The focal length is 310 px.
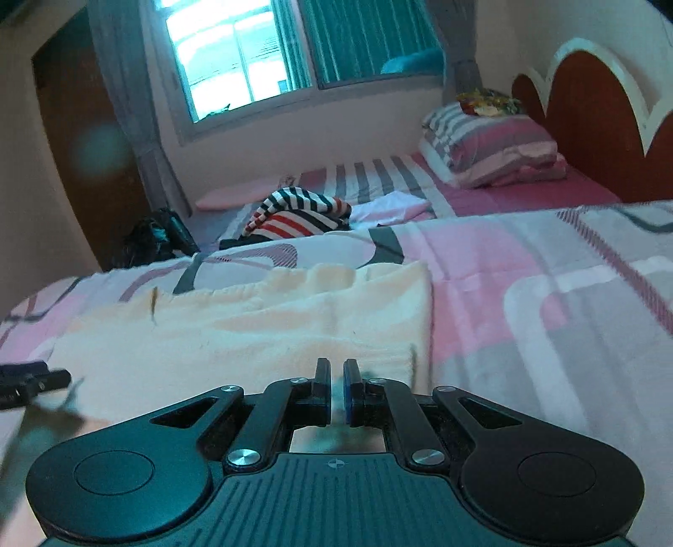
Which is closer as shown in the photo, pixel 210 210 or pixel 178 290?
pixel 178 290

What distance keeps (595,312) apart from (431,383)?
14.6cm

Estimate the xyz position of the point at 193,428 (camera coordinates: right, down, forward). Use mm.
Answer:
(-34, 32, 63)

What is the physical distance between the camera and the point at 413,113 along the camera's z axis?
1.532 m

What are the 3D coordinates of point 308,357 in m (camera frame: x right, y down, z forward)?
(-0.020, 0.045, 0.206)

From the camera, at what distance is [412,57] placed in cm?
166.6

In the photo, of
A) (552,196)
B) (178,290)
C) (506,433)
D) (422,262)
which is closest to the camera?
(506,433)

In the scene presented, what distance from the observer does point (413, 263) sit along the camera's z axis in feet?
0.830

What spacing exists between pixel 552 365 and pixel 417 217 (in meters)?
0.813

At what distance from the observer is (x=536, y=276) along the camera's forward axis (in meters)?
0.227

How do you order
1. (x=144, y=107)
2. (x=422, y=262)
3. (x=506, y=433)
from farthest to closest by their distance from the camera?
(x=144, y=107)
(x=422, y=262)
(x=506, y=433)

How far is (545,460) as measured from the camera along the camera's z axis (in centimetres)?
4.7

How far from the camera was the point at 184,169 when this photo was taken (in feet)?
5.611

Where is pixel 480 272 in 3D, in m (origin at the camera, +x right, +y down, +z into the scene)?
(0.119, -0.015, 0.244)

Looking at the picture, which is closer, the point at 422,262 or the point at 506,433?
the point at 506,433

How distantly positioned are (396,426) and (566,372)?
0.151m

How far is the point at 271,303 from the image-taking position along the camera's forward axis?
0.266m

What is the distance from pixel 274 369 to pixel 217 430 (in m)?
0.137

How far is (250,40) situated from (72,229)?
200.8 cm

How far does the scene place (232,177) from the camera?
1750 mm

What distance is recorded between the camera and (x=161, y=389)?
0.202 meters

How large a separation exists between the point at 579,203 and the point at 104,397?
1264 mm

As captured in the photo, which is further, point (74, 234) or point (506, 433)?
point (74, 234)
